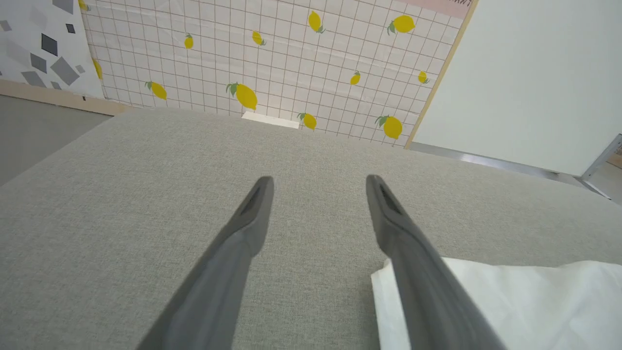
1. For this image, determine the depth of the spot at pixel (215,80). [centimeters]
89.8 cm
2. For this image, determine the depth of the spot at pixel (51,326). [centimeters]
14.9 cm
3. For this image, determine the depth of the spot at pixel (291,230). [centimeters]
25.2 cm
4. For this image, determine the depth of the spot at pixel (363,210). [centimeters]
29.3 cm
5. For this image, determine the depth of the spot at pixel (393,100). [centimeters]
90.7 cm
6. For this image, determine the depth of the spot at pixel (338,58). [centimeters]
83.1 cm
